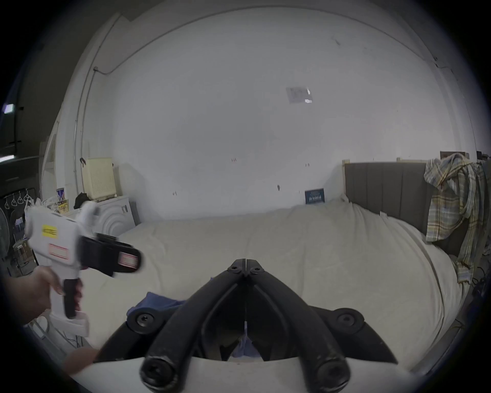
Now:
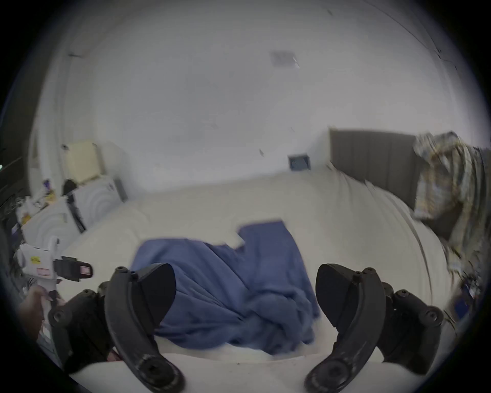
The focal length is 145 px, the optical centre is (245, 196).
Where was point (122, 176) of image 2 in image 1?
[137, 199]
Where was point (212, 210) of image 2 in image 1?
[232, 243]
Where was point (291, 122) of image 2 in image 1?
[306, 157]
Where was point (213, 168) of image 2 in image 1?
[231, 200]
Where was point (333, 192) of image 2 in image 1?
[349, 225]
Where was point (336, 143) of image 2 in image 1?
[350, 176]
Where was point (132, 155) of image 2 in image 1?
[149, 180]
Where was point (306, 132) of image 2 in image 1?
[321, 166]
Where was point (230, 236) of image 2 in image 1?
hidden
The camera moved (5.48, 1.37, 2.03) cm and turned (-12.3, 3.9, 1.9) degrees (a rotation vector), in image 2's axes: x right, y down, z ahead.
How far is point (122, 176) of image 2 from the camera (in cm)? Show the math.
Same point in image 1: (137, 199)
Lens distortion: too large to triangulate
Estimated depth ≈ 131.0 cm
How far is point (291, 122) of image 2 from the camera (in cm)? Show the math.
Same point in image 1: (306, 157)
Lens distortion: too large to triangulate
Estimated depth ≈ 103.8 cm
